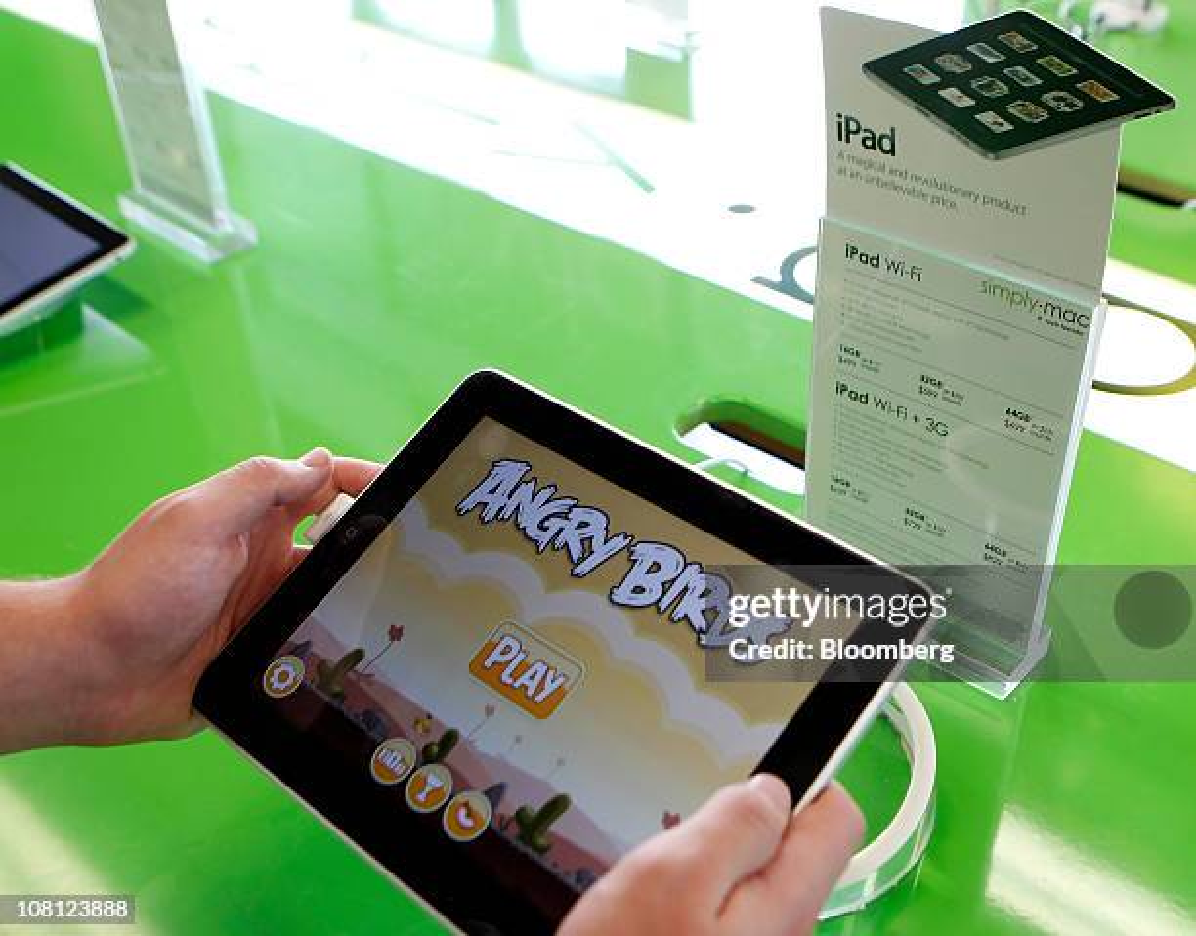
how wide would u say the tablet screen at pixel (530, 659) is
166 millimetres.
